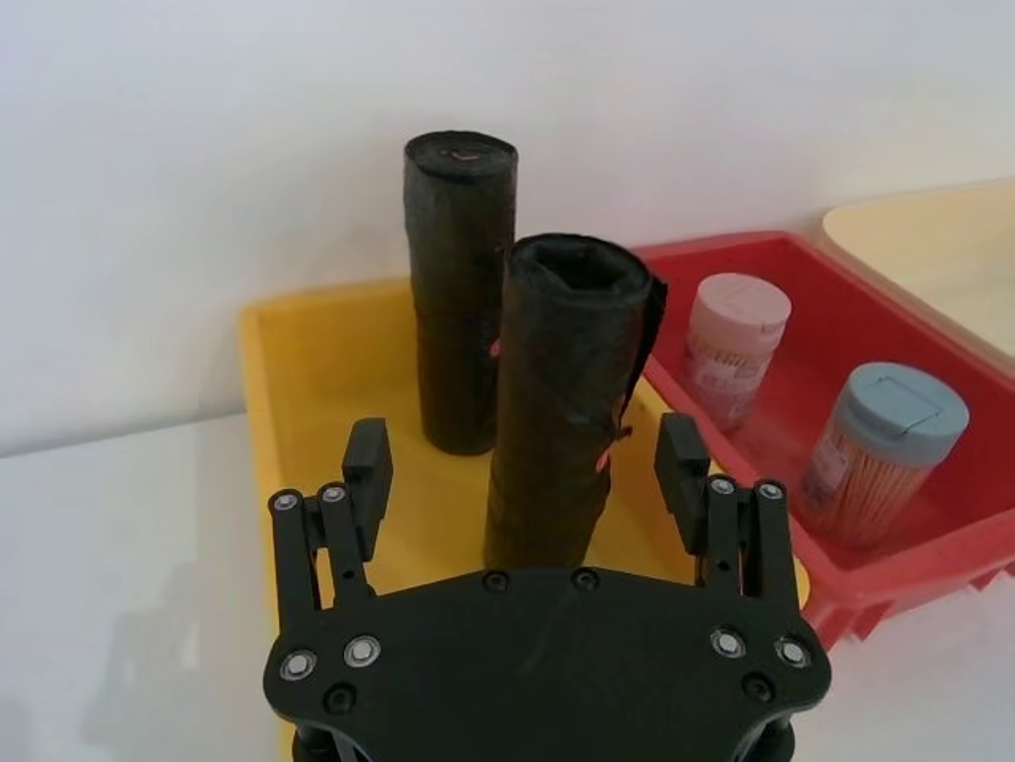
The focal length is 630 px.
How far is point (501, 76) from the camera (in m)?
0.308
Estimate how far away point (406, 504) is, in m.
0.330
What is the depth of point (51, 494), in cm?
31.7
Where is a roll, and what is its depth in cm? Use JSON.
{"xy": [460, 173], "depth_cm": 24.7}
